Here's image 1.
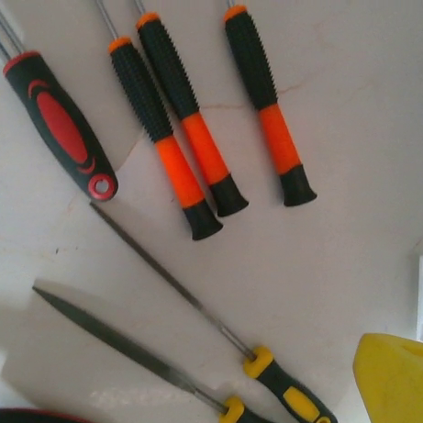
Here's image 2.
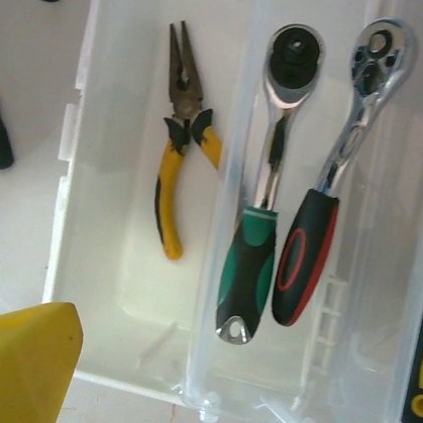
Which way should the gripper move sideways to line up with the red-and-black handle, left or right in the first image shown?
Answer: left
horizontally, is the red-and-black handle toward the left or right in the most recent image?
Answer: right
